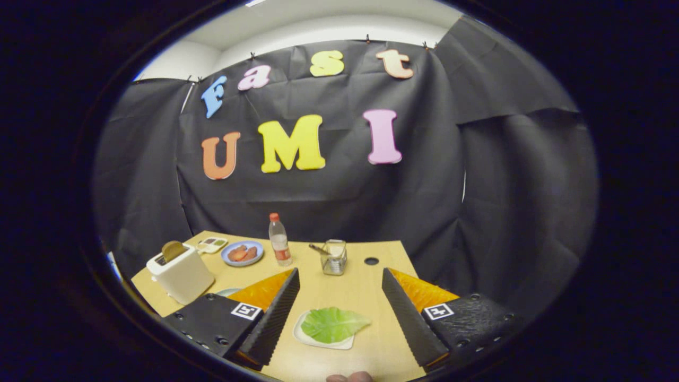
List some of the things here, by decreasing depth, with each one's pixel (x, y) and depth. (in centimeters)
orange letter: [211, 170], 82.5 cm
yellow letter: [303, 139], 79.8 cm
pink letter: [384, 150], 77.8 cm
clear plastic bottle: [277, 234], 54.4 cm
glass jar: [334, 263], 52.7 cm

